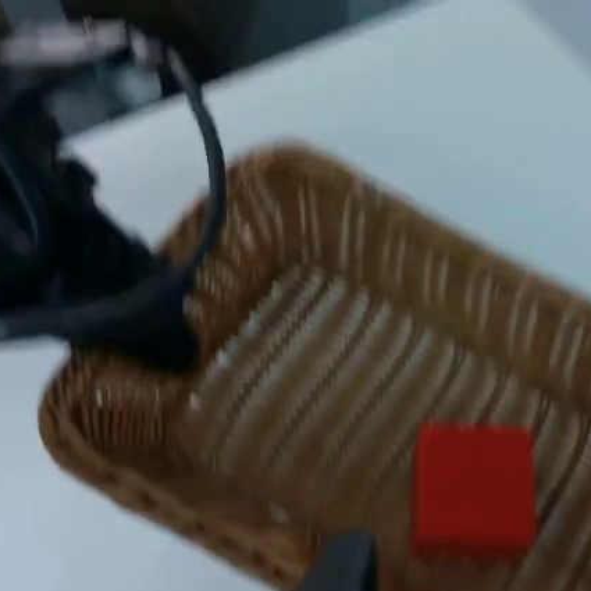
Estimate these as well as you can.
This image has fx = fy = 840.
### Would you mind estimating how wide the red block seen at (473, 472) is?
approximately 6.7 cm

